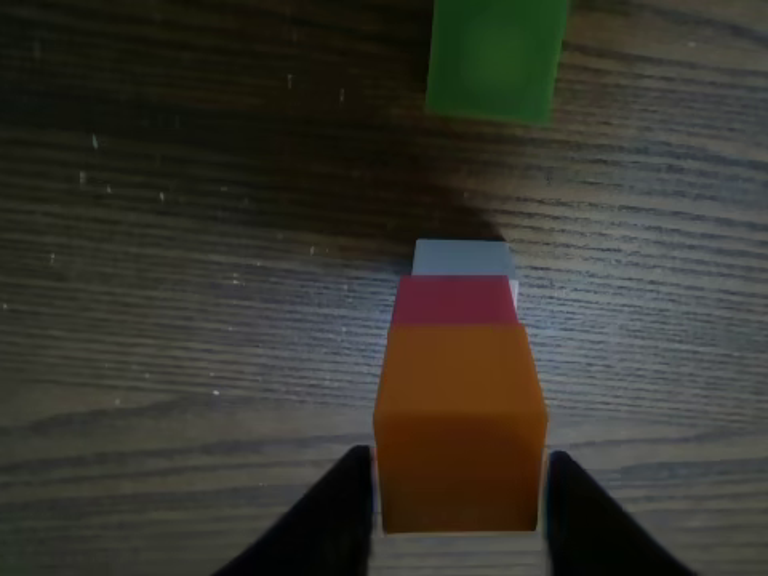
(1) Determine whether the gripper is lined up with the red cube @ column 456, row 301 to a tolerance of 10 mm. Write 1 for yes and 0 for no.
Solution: 0
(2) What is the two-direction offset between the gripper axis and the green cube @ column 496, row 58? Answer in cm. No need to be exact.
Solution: Move the gripper 1 cm right and 7 cm up.
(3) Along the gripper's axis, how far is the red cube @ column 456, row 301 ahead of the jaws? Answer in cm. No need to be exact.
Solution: That'd be 3 cm.
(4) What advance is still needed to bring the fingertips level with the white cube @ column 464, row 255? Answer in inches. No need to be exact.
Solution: The white cube @ column 464, row 255: 2 in.
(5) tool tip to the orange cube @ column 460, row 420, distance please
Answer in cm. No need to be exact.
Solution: The orange cube @ column 460, row 420 is 2 cm away.
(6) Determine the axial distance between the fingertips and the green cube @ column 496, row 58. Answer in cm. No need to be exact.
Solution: Roughly 4 cm.
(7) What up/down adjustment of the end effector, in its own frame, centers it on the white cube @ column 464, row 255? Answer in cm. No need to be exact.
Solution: You'd move 2 cm up.
